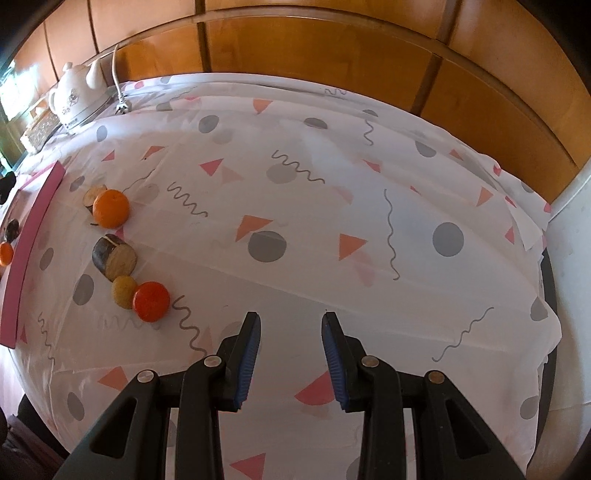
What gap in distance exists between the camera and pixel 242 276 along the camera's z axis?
16.9cm

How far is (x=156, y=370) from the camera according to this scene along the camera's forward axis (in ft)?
0.424

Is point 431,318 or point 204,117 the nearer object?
point 431,318

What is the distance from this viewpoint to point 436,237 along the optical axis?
0.171m

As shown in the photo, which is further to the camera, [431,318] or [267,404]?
[431,318]

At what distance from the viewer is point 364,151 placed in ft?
0.738

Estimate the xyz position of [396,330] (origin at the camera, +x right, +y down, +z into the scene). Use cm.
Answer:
(8.1, 5.6, 15.5)

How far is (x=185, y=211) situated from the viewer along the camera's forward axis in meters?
0.194

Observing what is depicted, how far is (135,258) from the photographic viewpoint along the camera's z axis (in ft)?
0.537

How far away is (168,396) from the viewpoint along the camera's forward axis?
61 mm

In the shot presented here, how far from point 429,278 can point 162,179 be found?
287 mm

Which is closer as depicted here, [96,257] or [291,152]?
[96,257]

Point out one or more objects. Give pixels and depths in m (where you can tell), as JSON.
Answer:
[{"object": "counter", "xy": [332, 207], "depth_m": 0.203}, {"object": "pale wall", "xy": [569, 236]}]

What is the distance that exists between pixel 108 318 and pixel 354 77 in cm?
43.2

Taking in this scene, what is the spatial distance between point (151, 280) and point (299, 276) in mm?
121

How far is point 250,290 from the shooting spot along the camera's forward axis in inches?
6.46

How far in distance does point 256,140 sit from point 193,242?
145 mm

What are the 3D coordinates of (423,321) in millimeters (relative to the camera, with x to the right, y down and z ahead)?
(108, 52, 157)
